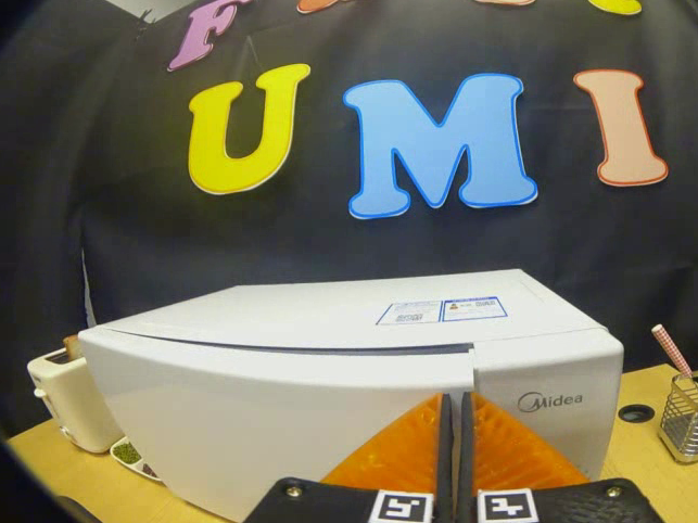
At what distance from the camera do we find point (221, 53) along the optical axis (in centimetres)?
73.0

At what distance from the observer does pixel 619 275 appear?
0.463 metres

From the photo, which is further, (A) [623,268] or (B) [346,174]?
(B) [346,174]

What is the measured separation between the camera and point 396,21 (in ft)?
1.923

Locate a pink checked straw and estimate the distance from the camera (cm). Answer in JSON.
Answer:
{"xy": [673, 351], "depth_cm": 24.4}

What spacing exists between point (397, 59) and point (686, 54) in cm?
62.3

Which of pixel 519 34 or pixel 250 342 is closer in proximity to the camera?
pixel 250 342

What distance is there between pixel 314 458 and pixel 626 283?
570 mm

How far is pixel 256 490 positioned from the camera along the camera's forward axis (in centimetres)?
18.1

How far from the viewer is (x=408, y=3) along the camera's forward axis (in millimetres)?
576

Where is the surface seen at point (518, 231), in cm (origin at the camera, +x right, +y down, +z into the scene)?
(27.2, -5.7, 52.8)

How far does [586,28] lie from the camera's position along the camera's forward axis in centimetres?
45.2

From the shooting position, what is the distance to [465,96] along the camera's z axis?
0.545 meters

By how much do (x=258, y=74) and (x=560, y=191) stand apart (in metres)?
0.703

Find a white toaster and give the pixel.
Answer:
(65, 392)

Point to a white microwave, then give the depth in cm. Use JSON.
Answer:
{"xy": [320, 375], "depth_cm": 15.3}

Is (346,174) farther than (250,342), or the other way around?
(346,174)

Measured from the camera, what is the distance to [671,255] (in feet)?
1.372

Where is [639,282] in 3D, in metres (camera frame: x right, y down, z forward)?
(0.477, 0.044, 0.447)

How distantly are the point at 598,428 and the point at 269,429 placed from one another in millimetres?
164
